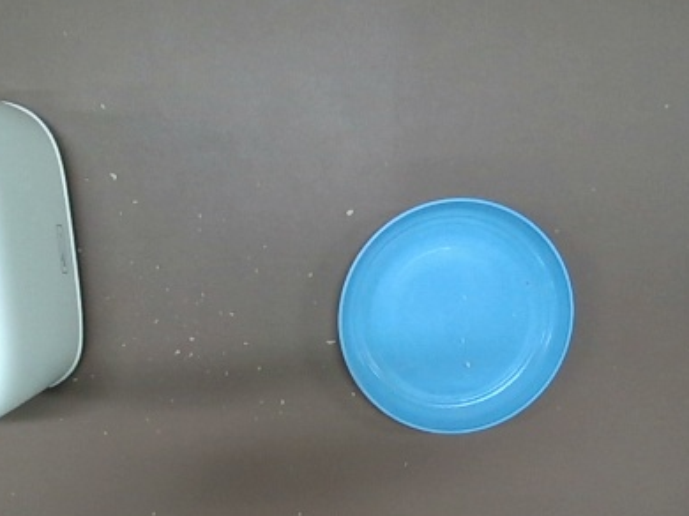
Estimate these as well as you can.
Measure the width of the blue plate at x=458, y=297 from the image. Answer in millimeters.
About 197mm across.

What is the distance between the camera and the blue plate at x=458, y=297 in millimeters?
I'd say 586mm.

